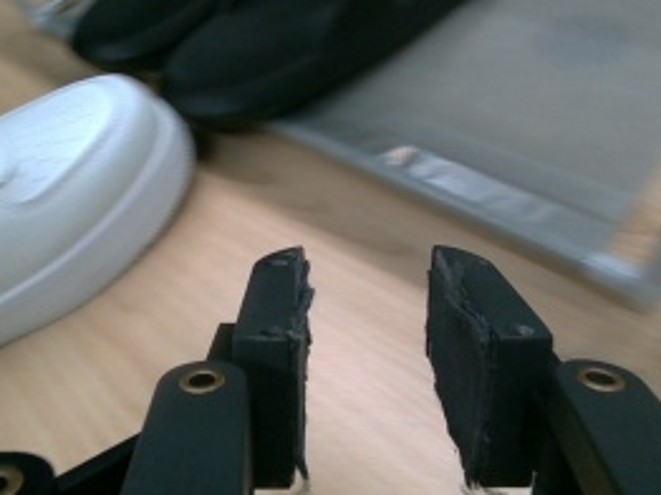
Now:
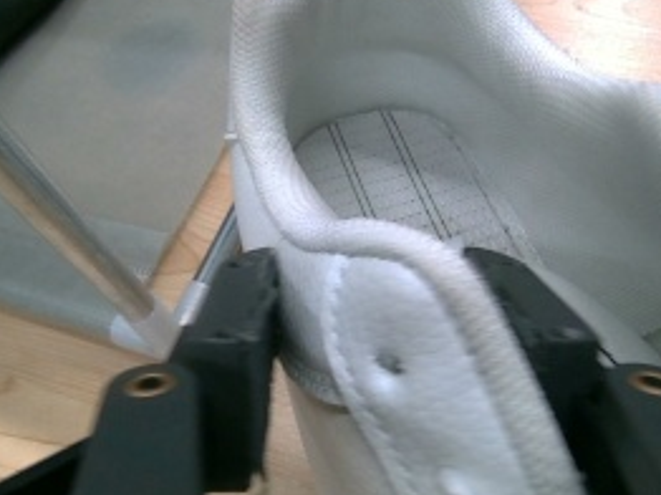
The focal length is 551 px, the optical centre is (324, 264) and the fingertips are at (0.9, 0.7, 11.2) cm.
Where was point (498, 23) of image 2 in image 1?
out of view
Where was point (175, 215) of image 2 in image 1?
[639, 181]
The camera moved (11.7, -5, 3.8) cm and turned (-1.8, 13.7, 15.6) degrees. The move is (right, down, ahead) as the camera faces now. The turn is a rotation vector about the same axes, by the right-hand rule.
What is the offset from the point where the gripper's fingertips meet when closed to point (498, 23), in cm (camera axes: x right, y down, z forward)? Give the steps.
Match in image 1: out of view, so can't triangulate
Depth ≈ 13.9 cm
Right of the camera = (x − centre x) × depth / focal length = (498 − 324) × 13.9 / 551 = 4.4 cm
Down from the camera = (y − centre y) × depth / focal length = (23 − 264) × 13.9 / 551 = -6.1 cm
Offset = (right, down, depth) − fingertips = (4.4, -6.1, 13.9) − (0.9, 0.7, 11.2) = (3.5, -6.8, 2.7) cm
Between the fingers? no
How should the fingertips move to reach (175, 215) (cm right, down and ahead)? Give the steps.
Match in image 1: (639, 181)
Lens distortion: small
With the camera's turn undone = (639, 181) rotated by (1.8, -13.7, -15.6) degrees = (454, 114)
Disparity in x = 454 − 175 = 279 px
Pixels from centre = 454 − 324 = 130 px
Depth = (focal length × move right − pixels from centre × move ahead) / disparity = (551 × 11.7 − 130 × 3.8) / 279 = (6446.7 − 494) / 279 = 5952.7 / 279 = 21.3 cm
Right of the camera = (x − centre x) × depth / focal length = (175 − 324) × 21.3 / 551 = -5.8 cm
Down from the camera = (y − centre y) × depth / focal length = (215 − 264) × 21.3 / 551 = -1.9 cm
Offset = (right, down, depth) − fingertips = (-5.8, -1.9, 21.3) − (0.9, 0.7, 11.2) = (-6.7, -2.6, 10.1) cm
Between the fingers? no
